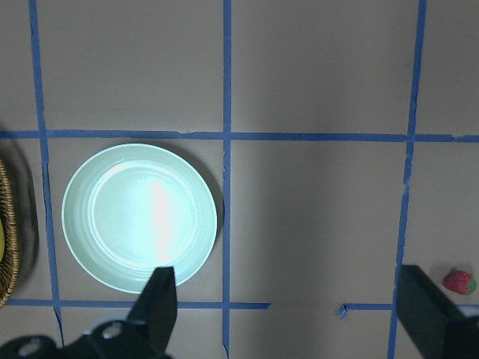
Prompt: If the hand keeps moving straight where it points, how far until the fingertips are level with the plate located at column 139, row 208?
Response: 32.1cm

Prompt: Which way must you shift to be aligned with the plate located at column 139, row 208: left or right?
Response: left

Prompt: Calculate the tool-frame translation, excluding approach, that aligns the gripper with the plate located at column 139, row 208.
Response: left 17.8cm, then down 5.7cm

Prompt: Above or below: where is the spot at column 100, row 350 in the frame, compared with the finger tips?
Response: below

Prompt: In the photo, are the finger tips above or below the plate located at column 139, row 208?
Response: below

